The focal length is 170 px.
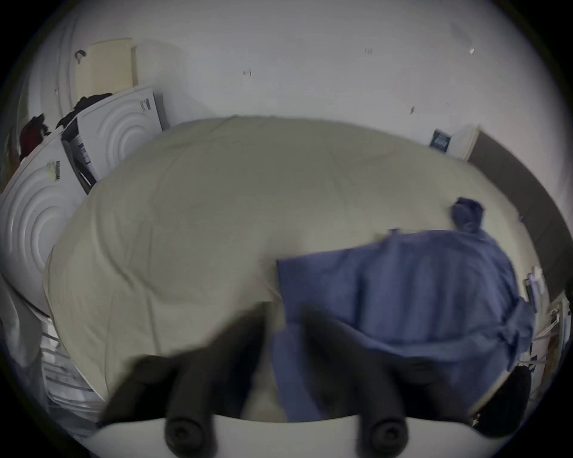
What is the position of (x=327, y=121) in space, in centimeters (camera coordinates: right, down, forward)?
(9.7, -25.8, 34.4)

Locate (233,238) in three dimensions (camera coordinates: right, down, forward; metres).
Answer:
(-0.056, 0.009, 0.172)

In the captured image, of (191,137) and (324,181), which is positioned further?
(191,137)

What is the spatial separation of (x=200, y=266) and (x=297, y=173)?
168 mm

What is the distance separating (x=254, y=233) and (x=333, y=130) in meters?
0.286

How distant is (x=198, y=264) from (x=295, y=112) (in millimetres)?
443

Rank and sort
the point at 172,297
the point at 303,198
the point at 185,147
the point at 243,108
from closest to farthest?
the point at 172,297, the point at 303,198, the point at 185,147, the point at 243,108

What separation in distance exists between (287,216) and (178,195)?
0.172 metres

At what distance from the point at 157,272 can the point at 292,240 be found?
0.155 m

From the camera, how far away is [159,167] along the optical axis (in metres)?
0.281

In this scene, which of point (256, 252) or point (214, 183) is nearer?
point (256, 252)

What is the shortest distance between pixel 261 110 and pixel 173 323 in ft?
1.785

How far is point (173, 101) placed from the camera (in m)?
0.734

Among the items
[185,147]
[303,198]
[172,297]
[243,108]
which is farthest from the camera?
[243,108]

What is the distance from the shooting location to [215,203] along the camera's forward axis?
0.201 meters

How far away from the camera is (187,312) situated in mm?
128

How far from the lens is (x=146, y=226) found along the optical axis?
18.7 cm

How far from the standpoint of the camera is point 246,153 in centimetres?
26.7

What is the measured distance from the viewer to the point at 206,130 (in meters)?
0.368

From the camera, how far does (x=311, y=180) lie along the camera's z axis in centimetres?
21.7

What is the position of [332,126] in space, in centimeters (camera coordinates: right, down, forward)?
(10.3, -23.1, 32.6)

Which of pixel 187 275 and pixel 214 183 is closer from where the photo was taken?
pixel 187 275

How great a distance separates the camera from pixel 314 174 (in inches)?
8.76
